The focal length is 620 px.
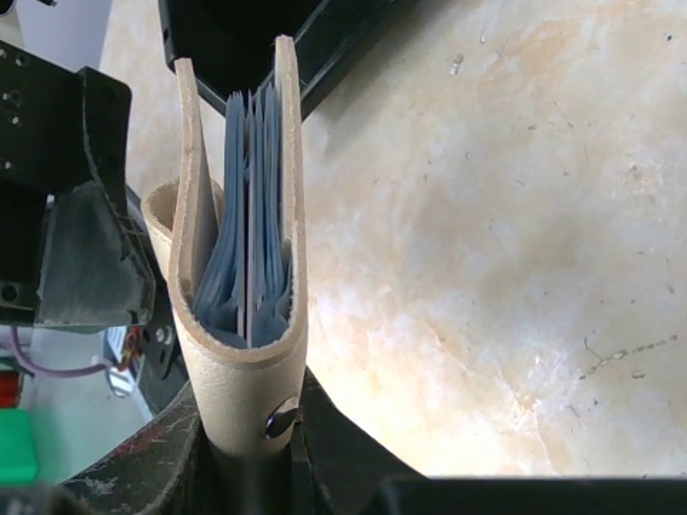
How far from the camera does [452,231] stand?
0.25 metres

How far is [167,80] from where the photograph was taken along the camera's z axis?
49.6 centimetres

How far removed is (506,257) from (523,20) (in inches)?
3.43

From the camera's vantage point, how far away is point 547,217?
8.71 inches

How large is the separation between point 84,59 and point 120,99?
1.658 feet

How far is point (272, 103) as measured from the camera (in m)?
0.11

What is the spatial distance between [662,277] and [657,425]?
0.142ft

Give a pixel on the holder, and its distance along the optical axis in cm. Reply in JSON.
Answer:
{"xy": [242, 358], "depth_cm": 7.9}

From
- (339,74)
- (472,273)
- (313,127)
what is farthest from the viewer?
(313,127)

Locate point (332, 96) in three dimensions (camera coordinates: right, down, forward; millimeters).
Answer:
(-7, -83, 323)

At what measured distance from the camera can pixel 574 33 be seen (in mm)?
221

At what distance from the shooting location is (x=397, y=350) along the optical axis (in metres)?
0.27

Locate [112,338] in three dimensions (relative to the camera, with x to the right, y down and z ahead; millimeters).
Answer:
(-209, 73, 535)

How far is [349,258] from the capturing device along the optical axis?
300 mm

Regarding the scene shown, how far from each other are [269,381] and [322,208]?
0.793ft

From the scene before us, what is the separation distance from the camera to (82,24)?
2.154 feet

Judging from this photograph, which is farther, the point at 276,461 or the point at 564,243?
the point at 564,243

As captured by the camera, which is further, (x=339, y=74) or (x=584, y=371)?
(x=339, y=74)
